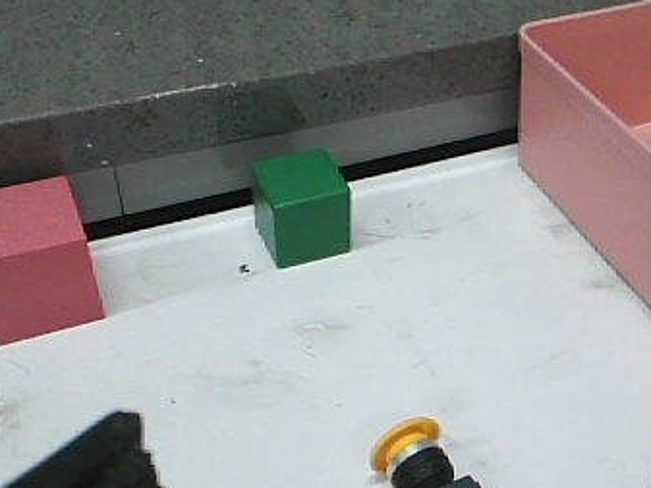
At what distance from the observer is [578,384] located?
19.65 inches

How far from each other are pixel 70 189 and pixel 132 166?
0.122 feet

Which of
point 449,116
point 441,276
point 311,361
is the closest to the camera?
point 311,361

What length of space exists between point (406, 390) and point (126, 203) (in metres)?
0.21

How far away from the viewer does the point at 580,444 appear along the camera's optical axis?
468 millimetres

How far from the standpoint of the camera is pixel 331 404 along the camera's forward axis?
0.50 m

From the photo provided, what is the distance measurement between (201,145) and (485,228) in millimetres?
184

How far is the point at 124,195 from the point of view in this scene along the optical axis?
59.1cm

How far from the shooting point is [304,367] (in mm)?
516

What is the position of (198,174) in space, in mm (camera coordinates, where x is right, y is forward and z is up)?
(-78, 599, 43)

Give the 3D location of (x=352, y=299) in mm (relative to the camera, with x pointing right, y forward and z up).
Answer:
(16, 556, -33)

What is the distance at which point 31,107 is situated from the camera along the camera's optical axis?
0.54 metres

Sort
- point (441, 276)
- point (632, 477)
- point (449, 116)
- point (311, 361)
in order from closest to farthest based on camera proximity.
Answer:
point (632, 477) < point (311, 361) < point (441, 276) < point (449, 116)

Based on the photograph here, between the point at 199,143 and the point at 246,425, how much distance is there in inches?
7.26

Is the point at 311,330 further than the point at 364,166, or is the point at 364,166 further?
the point at 364,166

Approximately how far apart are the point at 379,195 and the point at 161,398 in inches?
8.28

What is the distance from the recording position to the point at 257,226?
1.986 feet

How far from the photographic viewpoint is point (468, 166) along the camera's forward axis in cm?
65.6

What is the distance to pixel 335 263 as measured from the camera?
0.58 meters

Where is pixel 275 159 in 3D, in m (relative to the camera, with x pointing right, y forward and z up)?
(-0.030, 0.584, 0.052)

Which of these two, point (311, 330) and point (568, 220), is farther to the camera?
point (568, 220)

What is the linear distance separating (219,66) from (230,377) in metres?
0.19

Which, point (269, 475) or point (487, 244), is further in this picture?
point (487, 244)
